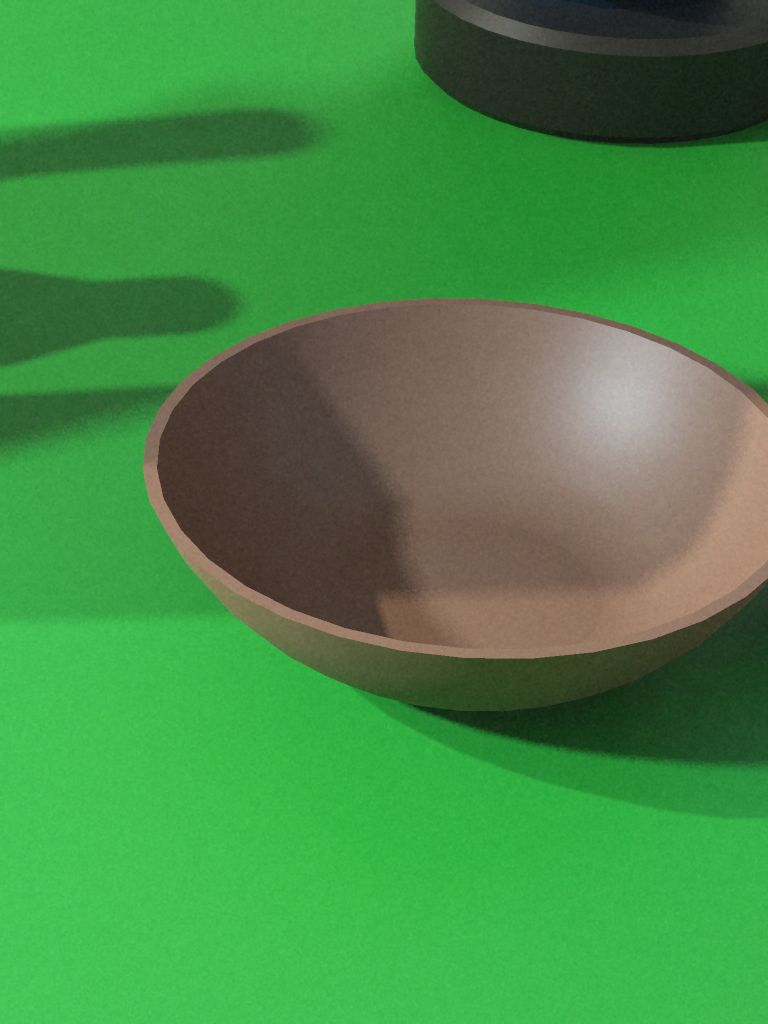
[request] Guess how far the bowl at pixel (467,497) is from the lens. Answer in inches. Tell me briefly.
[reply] About 21.4 inches from the camera.
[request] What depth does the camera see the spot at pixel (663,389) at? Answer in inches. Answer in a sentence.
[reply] Its depth is about 21.0 inches.
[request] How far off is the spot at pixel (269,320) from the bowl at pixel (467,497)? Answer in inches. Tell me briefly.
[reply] Close to 4.1 inches.
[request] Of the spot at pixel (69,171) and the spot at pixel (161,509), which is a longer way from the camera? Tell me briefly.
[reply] The spot at pixel (69,171), by depth.
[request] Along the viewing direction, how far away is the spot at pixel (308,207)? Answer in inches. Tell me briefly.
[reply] Maybe 26.7 inches.
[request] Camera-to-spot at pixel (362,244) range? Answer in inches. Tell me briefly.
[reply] About 26.0 inches from the camera.
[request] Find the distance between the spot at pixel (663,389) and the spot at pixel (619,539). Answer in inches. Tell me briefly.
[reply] Best guess: 1.5 inches.
